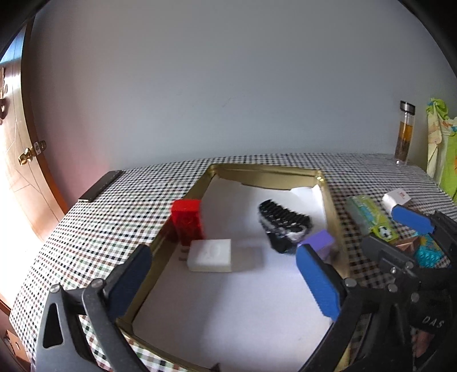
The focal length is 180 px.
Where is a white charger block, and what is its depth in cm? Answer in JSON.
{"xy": [209, 255], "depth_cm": 17.6}
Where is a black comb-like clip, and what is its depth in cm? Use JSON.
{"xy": [284, 224], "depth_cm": 17.8}
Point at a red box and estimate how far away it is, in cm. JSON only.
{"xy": [187, 221], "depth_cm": 18.8}
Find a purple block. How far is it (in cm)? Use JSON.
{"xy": [318, 243], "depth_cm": 14.8}
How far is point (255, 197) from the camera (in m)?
0.283
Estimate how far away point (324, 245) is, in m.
0.145
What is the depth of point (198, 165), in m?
0.434
